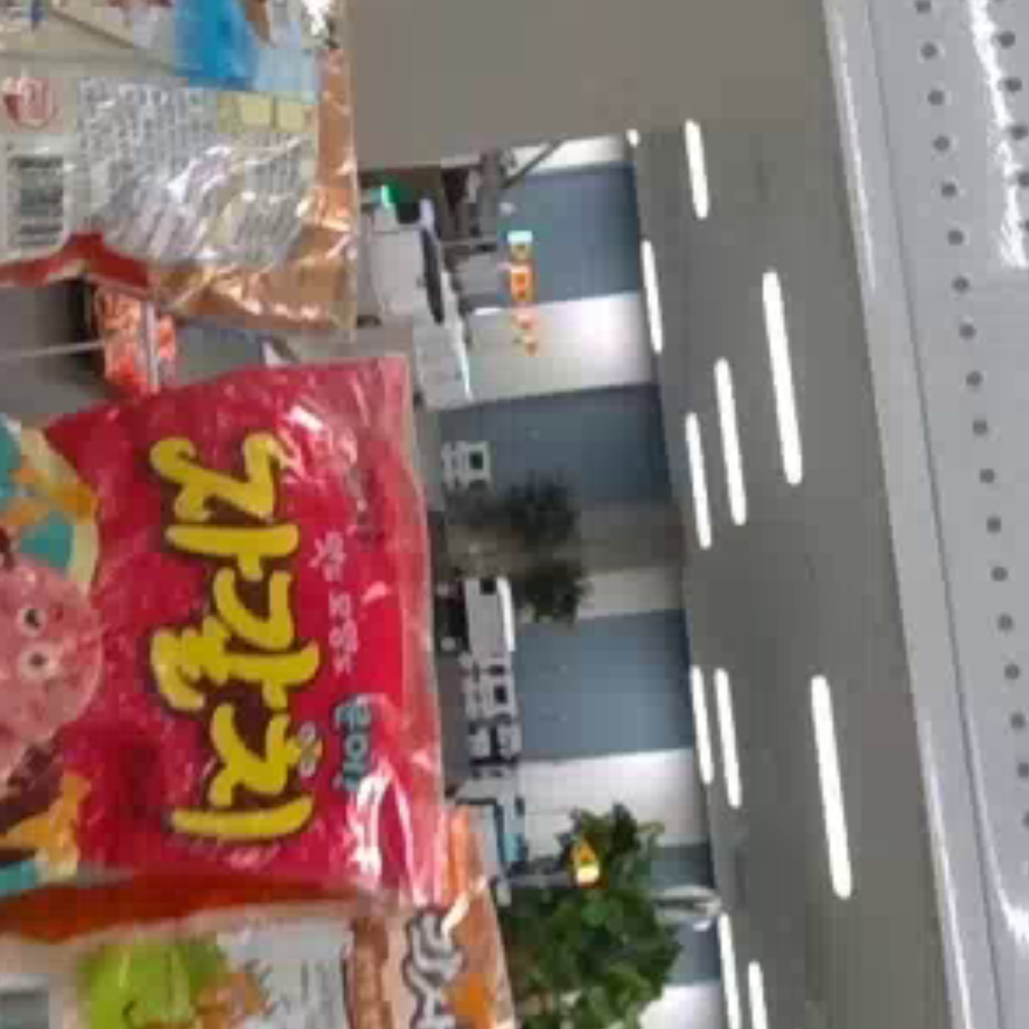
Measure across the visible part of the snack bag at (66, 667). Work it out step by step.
Real size ≈ 13.4 cm
Edge pixels: (59, 424), (73, 872)
Size in the image = √((73 - 59)² + (872 - 424)²) = 448 px
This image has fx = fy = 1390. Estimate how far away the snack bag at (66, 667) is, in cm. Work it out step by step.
Depth = focal length · real size / size in the image = 1390 · 13.4 / 448 = 41.6 cm
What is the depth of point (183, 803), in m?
0.390
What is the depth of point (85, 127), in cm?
41.5
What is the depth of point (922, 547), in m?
0.434
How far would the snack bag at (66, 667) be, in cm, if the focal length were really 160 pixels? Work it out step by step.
Depth = focal length · real size / size in the image = 160 · 13.4 / 448 = 4.8 cm
